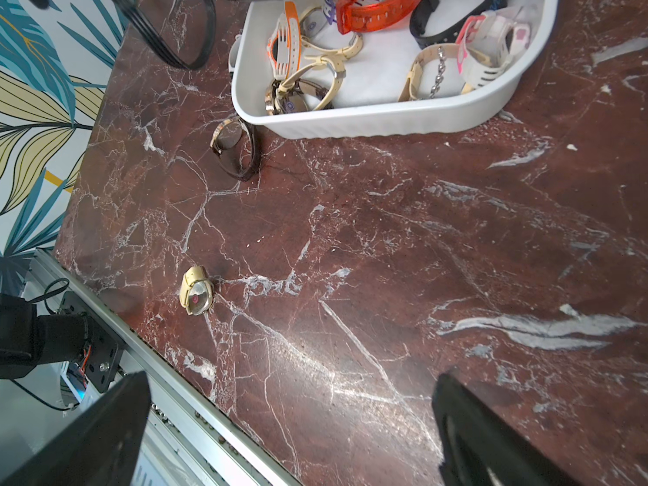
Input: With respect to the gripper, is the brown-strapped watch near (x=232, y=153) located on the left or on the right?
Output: Left.
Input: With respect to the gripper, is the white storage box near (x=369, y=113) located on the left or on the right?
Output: Right.
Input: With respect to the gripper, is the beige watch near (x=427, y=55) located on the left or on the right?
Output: Right.
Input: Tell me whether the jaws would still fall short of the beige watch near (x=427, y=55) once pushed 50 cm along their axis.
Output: No.
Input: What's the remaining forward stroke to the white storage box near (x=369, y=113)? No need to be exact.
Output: Approx. 0.15 m.
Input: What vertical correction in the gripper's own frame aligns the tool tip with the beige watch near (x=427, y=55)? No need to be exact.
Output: 0.09 m up.
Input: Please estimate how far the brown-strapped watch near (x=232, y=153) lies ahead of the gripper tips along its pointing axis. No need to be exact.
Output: Approx. 0.31 m.
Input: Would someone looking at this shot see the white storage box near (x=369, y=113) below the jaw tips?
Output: No.
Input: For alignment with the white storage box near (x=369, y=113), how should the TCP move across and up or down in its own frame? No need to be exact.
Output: 0.06 m right, 0.06 m up.
